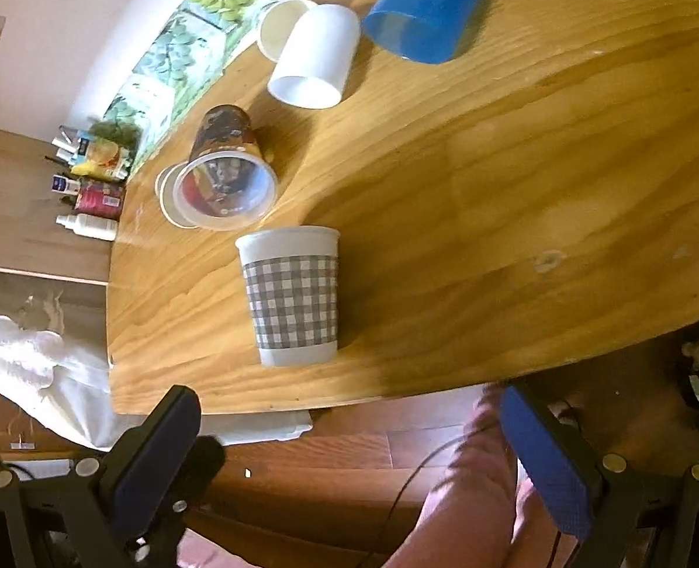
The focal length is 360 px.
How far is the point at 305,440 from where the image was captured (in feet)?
3.879

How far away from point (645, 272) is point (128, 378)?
2.131 feet

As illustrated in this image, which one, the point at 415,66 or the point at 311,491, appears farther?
the point at 311,491

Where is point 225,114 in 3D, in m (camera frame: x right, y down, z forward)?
(-0.119, -0.162, 0.305)

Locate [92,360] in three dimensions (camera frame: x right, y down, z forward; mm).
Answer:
(-540, 160, 606)

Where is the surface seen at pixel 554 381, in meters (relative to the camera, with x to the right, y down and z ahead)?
(0.504, 0.241, 0.761)

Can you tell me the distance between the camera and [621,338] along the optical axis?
149mm

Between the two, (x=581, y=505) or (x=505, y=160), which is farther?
(x=505, y=160)

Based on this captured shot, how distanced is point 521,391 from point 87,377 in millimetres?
805

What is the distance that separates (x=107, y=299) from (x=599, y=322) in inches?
29.75

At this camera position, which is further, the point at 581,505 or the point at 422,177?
the point at 422,177

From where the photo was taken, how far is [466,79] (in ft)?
0.710

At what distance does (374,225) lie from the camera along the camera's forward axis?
248mm

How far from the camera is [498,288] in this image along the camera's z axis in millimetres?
194

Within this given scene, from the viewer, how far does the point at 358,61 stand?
0.913 feet

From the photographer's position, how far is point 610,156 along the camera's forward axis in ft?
0.518

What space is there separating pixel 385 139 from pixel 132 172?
584mm

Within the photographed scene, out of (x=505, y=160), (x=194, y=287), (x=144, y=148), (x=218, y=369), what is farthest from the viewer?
(x=144, y=148)

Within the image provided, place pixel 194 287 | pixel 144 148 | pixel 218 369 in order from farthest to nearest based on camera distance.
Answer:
pixel 144 148
pixel 194 287
pixel 218 369

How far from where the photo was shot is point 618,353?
2.208 ft

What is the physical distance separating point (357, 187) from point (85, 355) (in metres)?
0.683

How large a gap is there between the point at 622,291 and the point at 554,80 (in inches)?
5.46

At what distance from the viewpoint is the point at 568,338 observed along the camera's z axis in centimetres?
16.7
